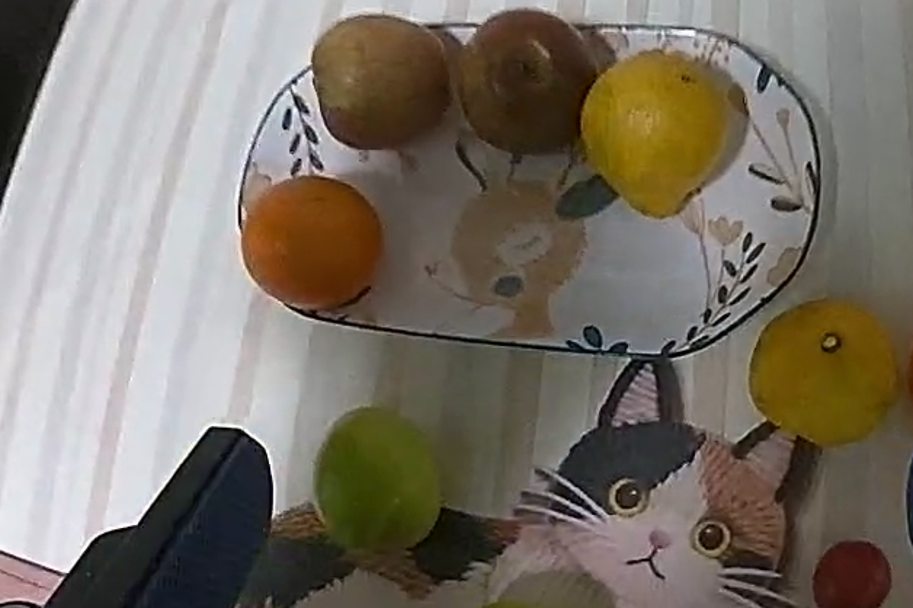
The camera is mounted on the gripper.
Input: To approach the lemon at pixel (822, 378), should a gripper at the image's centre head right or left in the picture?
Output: Right
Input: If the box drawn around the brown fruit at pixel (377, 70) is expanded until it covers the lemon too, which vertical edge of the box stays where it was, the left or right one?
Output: Left
